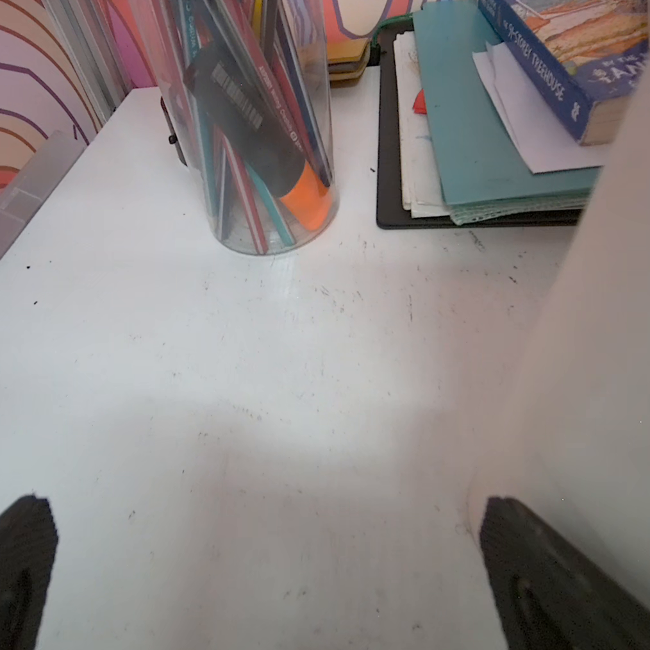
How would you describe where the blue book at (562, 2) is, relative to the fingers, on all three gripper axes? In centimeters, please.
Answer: right: 18.2 cm / up: 11.2 cm / forward: 26.0 cm
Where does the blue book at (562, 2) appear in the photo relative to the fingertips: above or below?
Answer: above
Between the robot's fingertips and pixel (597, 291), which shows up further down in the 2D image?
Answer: the robot's fingertips
